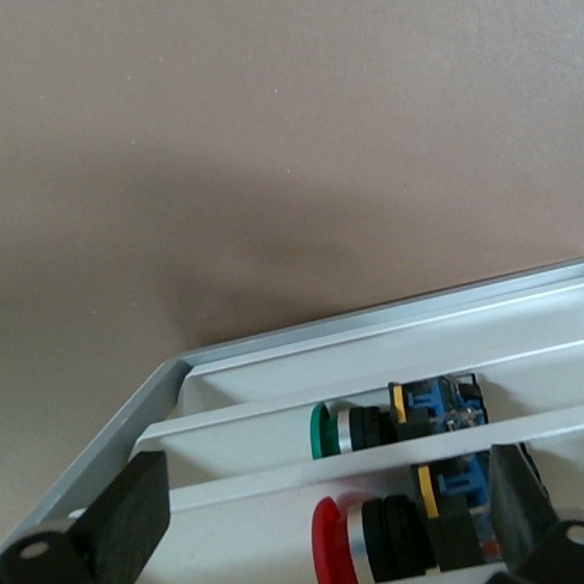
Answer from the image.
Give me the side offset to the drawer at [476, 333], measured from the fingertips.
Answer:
Right: 7.2 cm.
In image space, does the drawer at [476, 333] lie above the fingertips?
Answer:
Yes.
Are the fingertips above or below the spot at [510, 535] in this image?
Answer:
Above.
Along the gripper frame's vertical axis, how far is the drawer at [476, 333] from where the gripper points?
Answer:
Up: 0.5 cm.
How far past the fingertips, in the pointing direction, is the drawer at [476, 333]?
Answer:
Approx. 14.7 cm.
